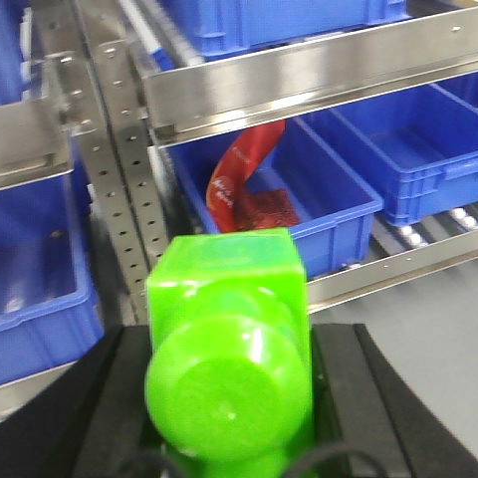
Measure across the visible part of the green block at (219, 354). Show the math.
Real size: about 3.1 cm
Endpoints: (151, 357), (311, 351)
Size in the image = sqrt((311 - 151)^2 + (357 - 351)^2) = 160 px
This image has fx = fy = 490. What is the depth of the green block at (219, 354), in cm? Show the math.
Distance from the camera = focal length * real size / size in the image = 490 * 3.1 / 160 = 9.5 cm
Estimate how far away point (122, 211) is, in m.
0.848
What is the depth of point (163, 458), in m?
0.080
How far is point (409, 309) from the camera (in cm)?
128.1
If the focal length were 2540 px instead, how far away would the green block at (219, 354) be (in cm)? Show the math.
Distance from the camera = focal length * real size / size in the image = 2540 * 3.1 / 160 = 49.2 cm
